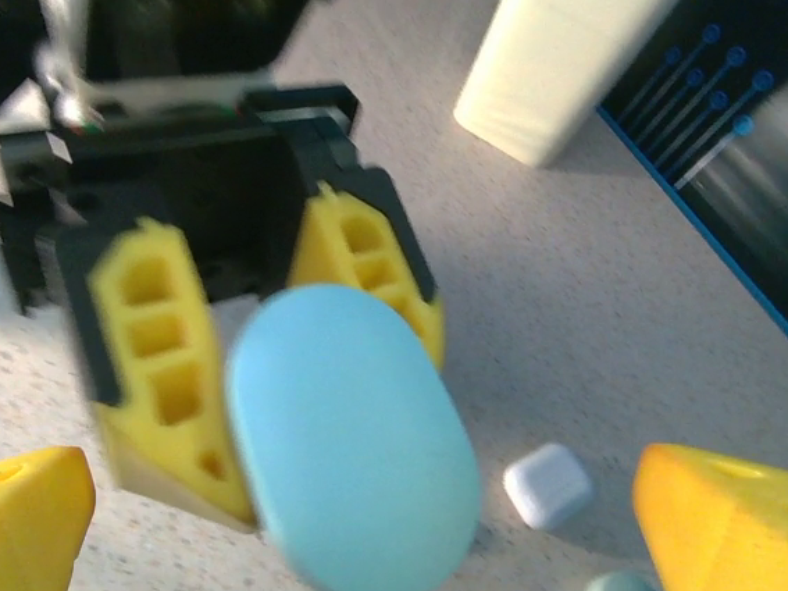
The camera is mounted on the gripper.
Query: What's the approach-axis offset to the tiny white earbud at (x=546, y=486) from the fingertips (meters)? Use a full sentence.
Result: For the fingertips to be even with the tiny white earbud at (x=546, y=486), the arm must advance 0.187 m.
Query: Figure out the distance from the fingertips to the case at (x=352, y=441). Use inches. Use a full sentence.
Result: The separation between the fingertips and the case at (x=352, y=441) measures 0.2 in.
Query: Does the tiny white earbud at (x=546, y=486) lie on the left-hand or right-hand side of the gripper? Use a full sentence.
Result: With the gripper as reference, the tiny white earbud at (x=546, y=486) sits to the right.
